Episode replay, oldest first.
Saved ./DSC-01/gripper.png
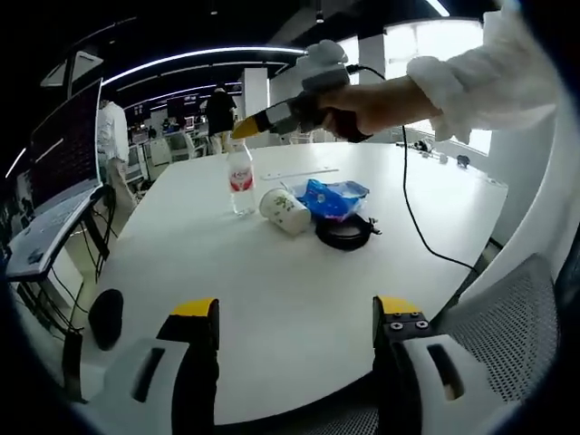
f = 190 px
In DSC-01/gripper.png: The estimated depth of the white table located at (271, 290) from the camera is 243 mm.
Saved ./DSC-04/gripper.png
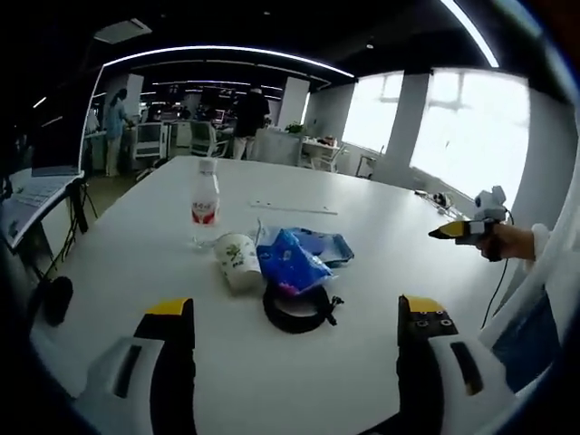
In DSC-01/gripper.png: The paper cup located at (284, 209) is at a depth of 336 mm.
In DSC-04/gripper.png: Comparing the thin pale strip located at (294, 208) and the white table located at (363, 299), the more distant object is the thin pale strip.
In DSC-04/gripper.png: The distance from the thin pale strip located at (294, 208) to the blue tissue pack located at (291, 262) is 296 mm.
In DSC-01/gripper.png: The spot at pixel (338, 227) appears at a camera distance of 365 mm.
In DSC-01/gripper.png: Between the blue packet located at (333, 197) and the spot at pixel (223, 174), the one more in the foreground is the blue packet located at (333, 197).
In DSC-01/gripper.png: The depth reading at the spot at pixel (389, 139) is 2272 mm.
